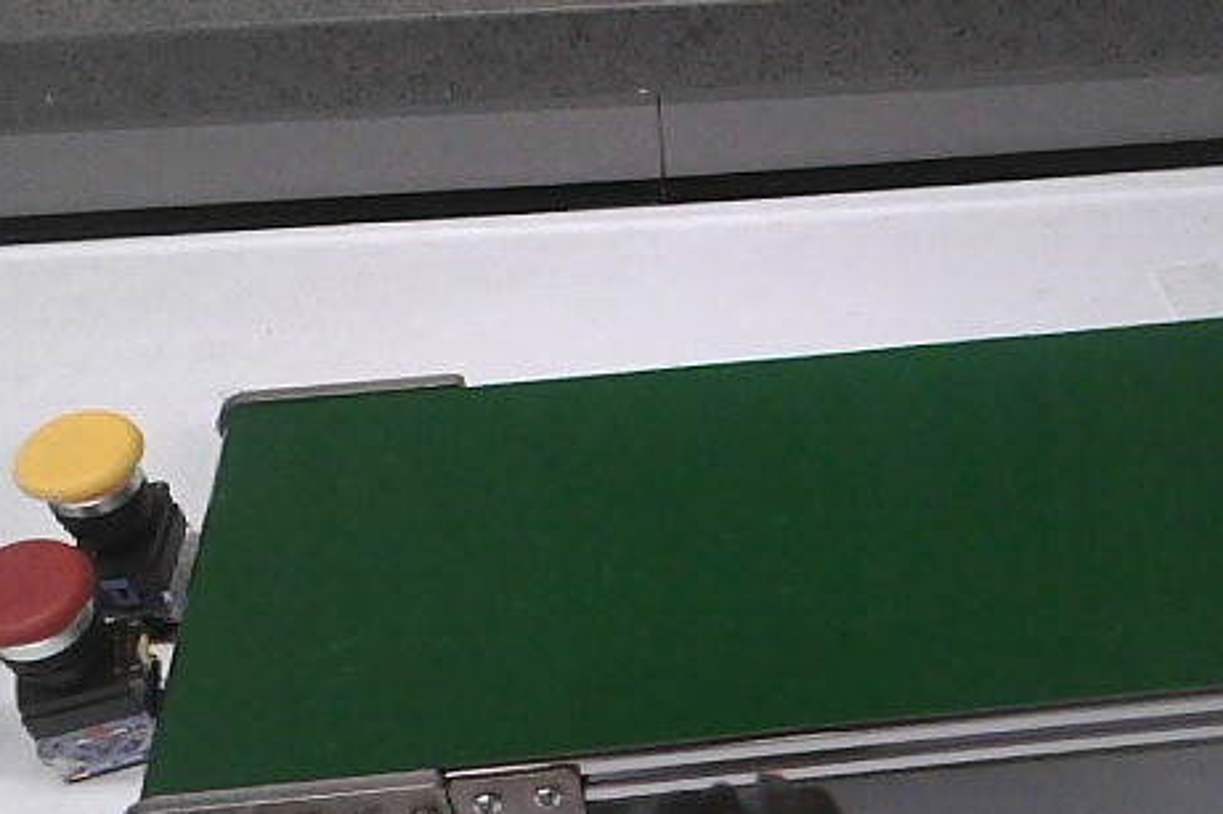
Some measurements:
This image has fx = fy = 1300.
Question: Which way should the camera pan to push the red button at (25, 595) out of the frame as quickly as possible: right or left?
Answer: Right

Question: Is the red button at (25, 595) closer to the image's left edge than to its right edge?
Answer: Yes

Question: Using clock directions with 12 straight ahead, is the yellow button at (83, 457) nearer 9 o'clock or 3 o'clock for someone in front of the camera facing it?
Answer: 3 o'clock

